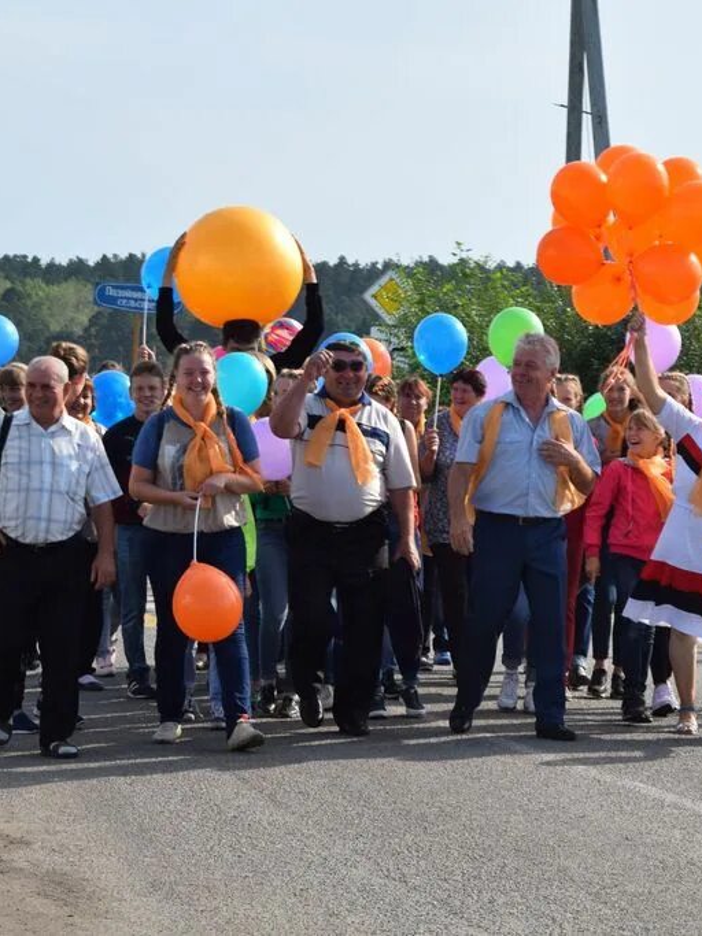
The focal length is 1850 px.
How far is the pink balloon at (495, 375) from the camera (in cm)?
1338.3
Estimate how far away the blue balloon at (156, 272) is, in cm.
1271.9
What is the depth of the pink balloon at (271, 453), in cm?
946.9
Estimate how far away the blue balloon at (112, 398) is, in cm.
1212.5
